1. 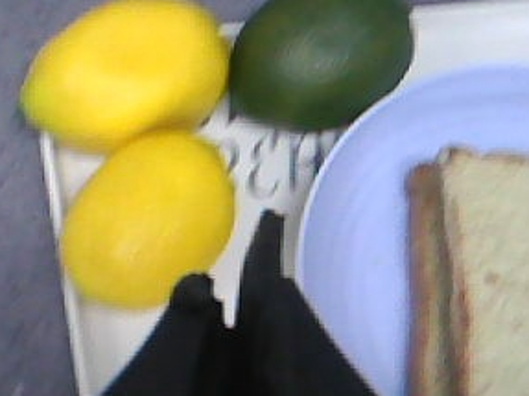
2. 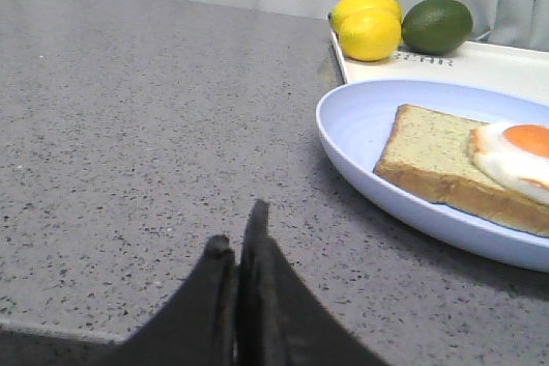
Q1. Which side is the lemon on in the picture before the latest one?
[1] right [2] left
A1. [2]

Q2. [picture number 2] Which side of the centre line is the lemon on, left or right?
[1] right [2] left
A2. [1]

